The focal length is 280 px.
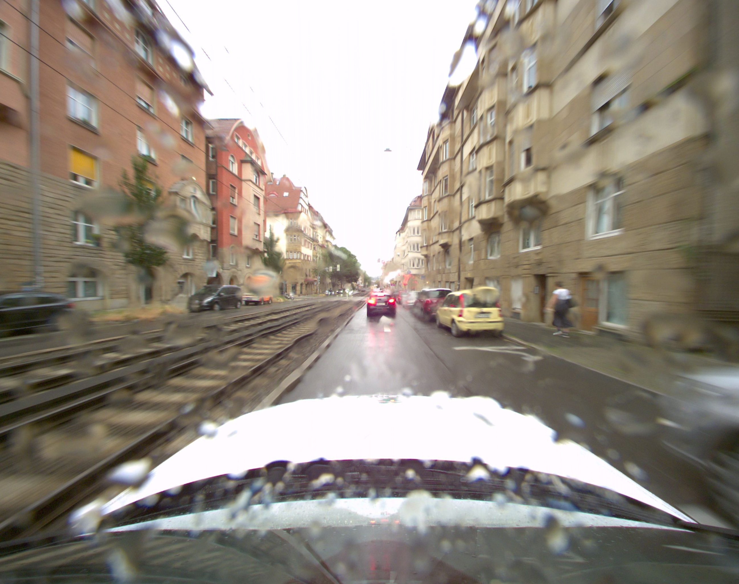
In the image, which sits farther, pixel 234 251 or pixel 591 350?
pixel 234 251

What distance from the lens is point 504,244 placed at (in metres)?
14.9

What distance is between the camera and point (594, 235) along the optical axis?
29.6ft

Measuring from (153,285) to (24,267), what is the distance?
25.6 ft

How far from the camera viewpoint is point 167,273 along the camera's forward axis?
2098 cm

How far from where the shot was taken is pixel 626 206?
25.1 feet

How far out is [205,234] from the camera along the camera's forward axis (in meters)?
25.0

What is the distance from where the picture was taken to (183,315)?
1613cm

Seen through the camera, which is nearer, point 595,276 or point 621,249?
point 621,249

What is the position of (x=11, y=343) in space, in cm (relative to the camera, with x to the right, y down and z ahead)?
(-1058, 152, 806)

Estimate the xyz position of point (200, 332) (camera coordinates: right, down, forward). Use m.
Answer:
(-6.62, 1.56, 10.47)

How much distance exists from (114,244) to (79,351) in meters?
14.1

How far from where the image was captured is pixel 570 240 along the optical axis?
389 inches

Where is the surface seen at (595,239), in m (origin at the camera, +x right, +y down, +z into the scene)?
(6.95, -1.57, 8.70)

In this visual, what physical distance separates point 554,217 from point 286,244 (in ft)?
170

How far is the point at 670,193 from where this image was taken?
21.3 ft

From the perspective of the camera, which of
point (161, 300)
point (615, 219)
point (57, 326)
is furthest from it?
point (161, 300)

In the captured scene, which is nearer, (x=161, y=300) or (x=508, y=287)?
(x=508, y=287)

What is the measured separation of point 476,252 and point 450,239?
20.6 feet

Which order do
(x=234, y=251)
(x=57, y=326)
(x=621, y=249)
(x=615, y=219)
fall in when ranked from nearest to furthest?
1. (x=621, y=249)
2. (x=615, y=219)
3. (x=57, y=326)
4. (x=234, y=251)

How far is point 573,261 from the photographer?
9.68m

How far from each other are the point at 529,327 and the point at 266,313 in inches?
595

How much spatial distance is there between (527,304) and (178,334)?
13.9m
